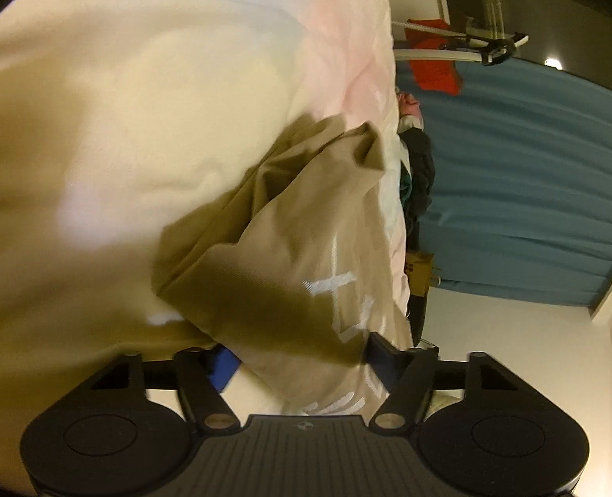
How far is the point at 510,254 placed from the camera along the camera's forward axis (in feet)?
6.564

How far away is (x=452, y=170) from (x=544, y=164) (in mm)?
726

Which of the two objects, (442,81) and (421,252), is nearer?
(442,81)

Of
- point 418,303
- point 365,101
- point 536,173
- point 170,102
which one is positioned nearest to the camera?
point 170,102

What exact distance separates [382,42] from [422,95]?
1328mm

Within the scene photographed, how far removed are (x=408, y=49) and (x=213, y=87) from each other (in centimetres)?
118.0

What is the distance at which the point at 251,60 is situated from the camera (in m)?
0.161

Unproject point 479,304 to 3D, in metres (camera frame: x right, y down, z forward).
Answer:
(1.556, 0.484, 2.241)

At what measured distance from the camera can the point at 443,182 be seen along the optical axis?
6.079ft

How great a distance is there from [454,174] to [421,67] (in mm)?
919

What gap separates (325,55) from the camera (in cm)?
25.2

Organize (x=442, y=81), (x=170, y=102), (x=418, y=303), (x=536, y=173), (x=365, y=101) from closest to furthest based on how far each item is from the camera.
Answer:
1. (x=170, y=102)
2. (x=365, y=101)
3. (x=442, y=81)
4. (x=536, y=173)
5. (x=418, y=303)

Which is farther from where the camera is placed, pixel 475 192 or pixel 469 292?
pixel 469 292

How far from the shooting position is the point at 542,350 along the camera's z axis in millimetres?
1757

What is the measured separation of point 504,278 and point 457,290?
18.83 inches

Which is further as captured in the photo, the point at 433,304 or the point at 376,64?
the point at 433,304

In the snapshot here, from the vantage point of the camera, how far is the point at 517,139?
145.4cm

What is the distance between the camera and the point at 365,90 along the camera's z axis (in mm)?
407

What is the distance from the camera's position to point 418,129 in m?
1.339

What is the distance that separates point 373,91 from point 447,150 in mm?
1560

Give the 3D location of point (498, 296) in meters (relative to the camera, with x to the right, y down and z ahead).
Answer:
(1.780, 0.419, 2.235)

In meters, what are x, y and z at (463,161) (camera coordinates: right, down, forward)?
(1.059, -0.605, 1.706)

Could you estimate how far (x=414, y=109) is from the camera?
55.16 inches
